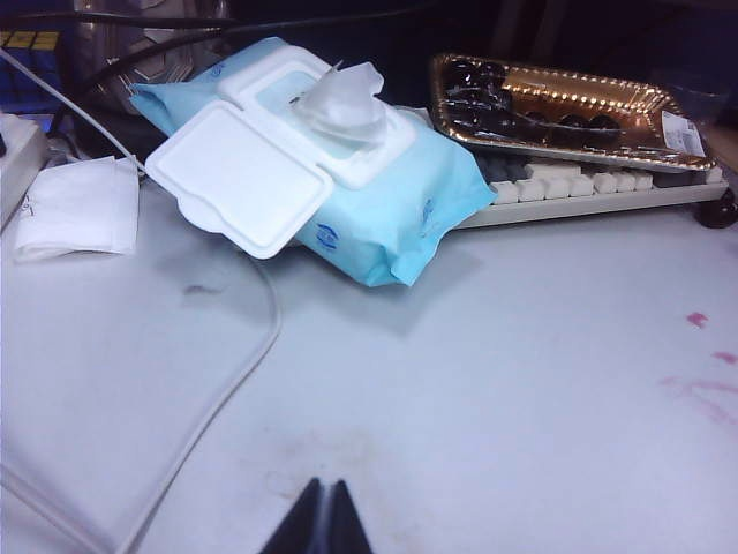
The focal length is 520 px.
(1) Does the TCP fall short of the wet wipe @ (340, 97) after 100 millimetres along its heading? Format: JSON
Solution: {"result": true}
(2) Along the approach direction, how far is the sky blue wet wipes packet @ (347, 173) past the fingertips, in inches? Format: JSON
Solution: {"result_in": 9.4}
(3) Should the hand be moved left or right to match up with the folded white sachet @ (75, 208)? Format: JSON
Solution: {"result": "left"}
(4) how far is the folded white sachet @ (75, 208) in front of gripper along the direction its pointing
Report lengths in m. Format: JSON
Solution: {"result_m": 0.274}
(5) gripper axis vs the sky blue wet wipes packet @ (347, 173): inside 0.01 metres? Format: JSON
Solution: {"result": false}
